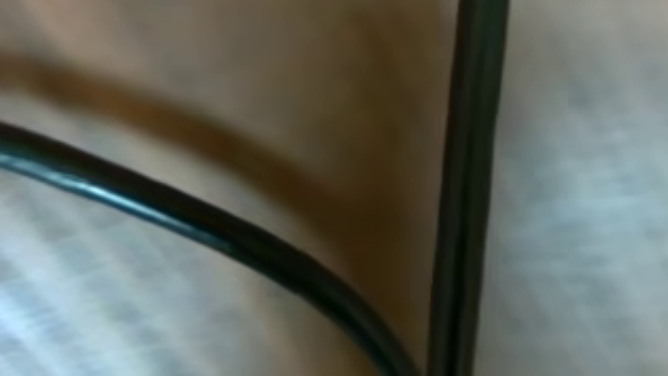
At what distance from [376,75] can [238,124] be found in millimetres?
17

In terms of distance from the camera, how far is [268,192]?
0.087 m

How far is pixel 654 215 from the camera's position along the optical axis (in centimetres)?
8.7

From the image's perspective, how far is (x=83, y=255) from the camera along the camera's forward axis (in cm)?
9.0

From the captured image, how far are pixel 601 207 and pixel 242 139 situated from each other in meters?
0.046

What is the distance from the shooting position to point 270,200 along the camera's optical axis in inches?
3.45

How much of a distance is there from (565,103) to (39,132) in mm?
63

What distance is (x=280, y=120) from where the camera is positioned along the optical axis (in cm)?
8.5

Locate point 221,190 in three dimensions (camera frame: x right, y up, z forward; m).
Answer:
(-0.013, 0.000, 0.088)

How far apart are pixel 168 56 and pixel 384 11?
2.5 cm

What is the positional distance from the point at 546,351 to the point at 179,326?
50mm

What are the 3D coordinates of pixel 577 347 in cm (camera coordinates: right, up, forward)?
(3.5, -2.3, 9.3)

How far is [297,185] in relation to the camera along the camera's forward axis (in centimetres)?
8.7

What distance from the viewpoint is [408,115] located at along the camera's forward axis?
8.4 cm

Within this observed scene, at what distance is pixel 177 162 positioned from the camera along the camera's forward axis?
0.087m

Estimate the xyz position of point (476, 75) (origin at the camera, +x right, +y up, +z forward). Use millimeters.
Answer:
(16, 13, 79)

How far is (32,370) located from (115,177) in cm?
3.0

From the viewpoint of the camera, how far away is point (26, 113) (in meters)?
0.085
